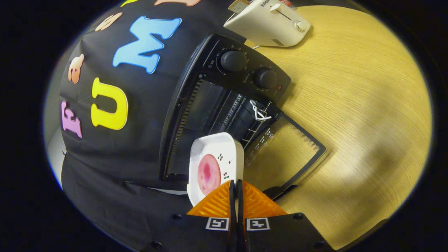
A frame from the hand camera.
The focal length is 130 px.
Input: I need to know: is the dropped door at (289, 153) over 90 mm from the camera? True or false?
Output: true
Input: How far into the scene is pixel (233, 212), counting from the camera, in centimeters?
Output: Somewhere near 7.8 cm.
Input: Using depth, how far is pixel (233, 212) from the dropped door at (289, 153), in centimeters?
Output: About 16.4 cm apart.
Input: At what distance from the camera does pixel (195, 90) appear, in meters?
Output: The camera is 0.179 m from pixel (195, 90).
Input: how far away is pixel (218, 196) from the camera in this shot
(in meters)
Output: 0.104 m.
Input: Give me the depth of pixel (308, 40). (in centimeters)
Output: About 19.0 cm from the camera.
